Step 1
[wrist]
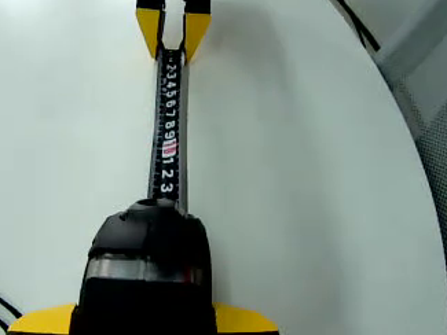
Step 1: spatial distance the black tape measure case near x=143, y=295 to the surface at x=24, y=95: 226 mm
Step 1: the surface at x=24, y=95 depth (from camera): 208 mm
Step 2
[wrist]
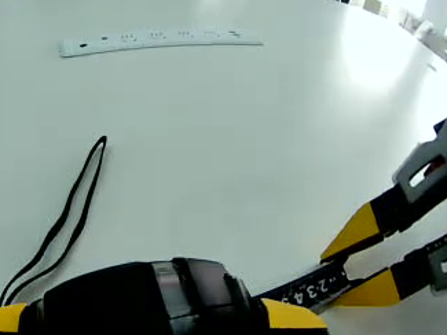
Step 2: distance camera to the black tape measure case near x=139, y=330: 64 mm
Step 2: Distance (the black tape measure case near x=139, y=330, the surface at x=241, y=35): 455 mm
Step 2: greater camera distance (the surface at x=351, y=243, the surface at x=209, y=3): the surface at x=209, y=3
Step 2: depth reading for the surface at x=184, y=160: 220 mm
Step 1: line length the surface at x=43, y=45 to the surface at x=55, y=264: 232 mm
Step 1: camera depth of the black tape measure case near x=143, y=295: 77 mm
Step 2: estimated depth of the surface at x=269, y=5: 652 mm
